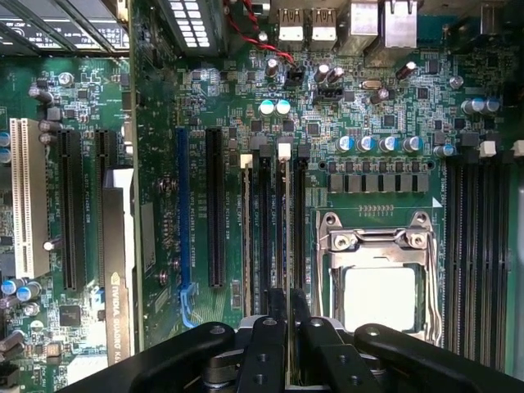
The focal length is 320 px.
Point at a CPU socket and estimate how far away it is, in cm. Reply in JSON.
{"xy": [377, 277], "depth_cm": 18.9}
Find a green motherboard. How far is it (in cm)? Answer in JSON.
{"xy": [377, 124], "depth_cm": 19.2}
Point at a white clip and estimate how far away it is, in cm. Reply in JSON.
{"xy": [284, 150], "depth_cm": 17.1}
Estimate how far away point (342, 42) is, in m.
0.174
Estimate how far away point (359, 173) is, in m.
0.192
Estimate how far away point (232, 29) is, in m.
0.172
